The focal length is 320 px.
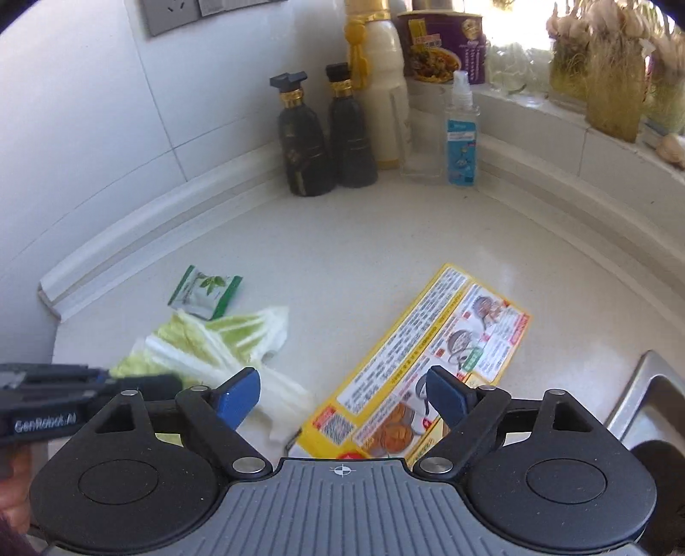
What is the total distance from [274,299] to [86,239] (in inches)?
9.92

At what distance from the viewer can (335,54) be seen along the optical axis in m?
0.313

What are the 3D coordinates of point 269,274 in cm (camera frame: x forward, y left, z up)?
(27.1, 6.6, 1.9)

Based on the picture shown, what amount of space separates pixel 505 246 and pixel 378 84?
21.6 cm

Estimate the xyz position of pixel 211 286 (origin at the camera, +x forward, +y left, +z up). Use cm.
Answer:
(25.9, 11.5, 0.9)

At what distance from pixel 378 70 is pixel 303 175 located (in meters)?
0.147

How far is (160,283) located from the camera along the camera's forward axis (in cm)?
29.1

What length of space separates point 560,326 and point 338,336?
0.526ft

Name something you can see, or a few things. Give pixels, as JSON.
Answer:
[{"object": "flattened yellow box", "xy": [424, 365]}]

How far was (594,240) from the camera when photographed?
9.13 inches

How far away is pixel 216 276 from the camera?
0.265m

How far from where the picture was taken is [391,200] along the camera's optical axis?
1.067 ft

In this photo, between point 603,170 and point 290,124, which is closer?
point 603,170

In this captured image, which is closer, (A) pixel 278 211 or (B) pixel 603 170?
(B) pixel 603 170

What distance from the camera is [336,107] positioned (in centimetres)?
29.7

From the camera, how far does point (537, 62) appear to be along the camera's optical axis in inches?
9.20

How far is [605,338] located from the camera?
0.176m
